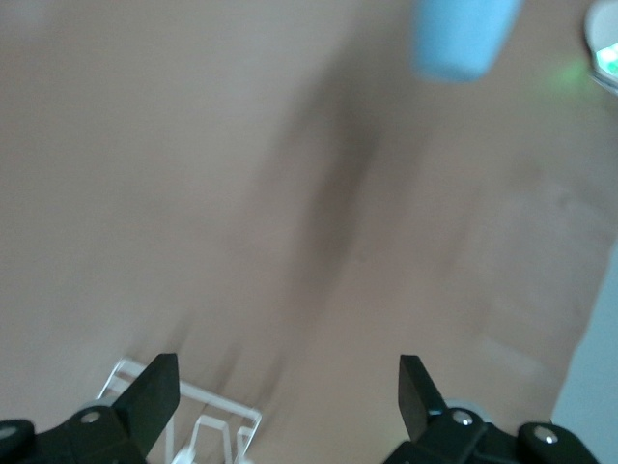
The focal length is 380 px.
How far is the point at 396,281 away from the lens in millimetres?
655

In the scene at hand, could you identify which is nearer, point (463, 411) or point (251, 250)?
point (463, 411)

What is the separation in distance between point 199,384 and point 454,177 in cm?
56.2

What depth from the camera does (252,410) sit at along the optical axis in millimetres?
585

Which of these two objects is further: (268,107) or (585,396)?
(585,396)

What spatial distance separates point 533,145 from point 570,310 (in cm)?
34.3

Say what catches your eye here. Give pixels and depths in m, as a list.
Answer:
- holder [209,415]: 0.568 m
- cup [464,34]: 0.298 m

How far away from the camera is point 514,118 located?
730 millimetres

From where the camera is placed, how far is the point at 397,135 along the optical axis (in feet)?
2.175

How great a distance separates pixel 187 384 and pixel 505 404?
0.583m

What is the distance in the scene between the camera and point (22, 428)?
0.098 metres

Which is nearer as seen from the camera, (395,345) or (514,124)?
(395,345)

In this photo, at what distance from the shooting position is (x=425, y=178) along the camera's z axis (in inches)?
26.59

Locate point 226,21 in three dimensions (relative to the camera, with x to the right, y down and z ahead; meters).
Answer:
(-0.136, -0.341, 0.591)

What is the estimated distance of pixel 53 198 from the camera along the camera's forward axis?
52.1 centimetres

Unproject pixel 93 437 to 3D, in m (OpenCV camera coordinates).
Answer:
(-0.056, 0.052, 0.095)

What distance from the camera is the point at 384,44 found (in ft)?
2.171

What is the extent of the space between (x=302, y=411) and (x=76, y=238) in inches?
17.04
